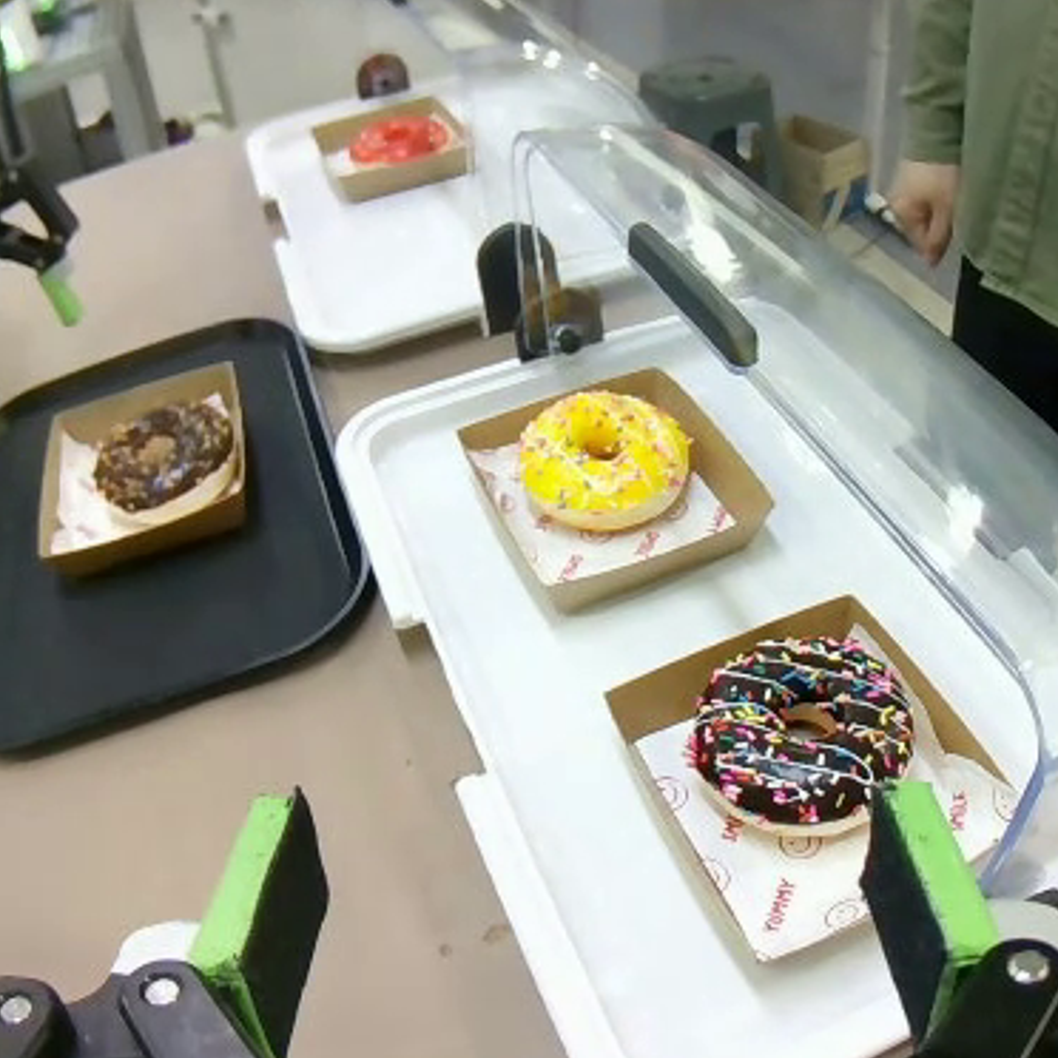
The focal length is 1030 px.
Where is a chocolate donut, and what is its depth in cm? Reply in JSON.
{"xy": [780, 777], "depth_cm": 40.2}
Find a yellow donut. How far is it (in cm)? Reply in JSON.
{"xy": [604, 456], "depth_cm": 56.9}
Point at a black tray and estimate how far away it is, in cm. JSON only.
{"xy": [52, 661], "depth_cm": 50.1}
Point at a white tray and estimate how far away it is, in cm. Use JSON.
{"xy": [686, 1033], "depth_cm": 35.5}
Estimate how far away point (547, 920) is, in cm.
37.1
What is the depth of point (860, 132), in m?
2.636
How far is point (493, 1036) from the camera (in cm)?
35.9
